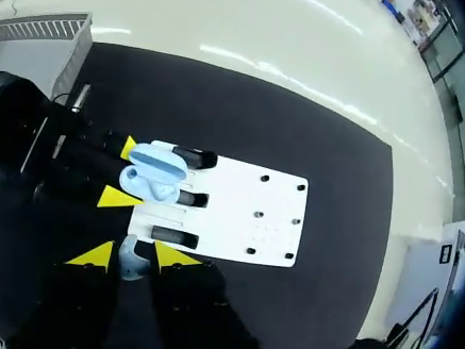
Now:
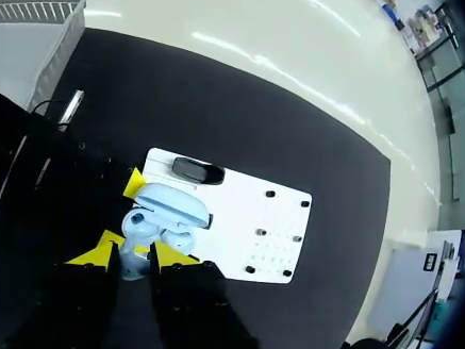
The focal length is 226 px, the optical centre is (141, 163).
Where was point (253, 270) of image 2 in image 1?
[254, 252]
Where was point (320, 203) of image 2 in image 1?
[318, 188]
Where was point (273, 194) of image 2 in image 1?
[268, 178]
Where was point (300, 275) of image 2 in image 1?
[303, 258]
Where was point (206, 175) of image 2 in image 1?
[202, 161]
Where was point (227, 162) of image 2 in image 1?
[223, 151]
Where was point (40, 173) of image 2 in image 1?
[58, 146]
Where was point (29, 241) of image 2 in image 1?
[45, 227]
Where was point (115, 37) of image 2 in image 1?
[119, 49]
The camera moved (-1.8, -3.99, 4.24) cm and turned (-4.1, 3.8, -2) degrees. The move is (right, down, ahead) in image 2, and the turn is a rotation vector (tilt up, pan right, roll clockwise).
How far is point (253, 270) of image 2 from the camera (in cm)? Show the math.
Same point in image 1: (254, 252)
Lens distortion: too large to triangulate
Depth: about 28.4 cm
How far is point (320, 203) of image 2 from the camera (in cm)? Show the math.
Same point in image 1: (318, 188)
Lens distortion: too large to triangulate
Depth: about 31.4 cm
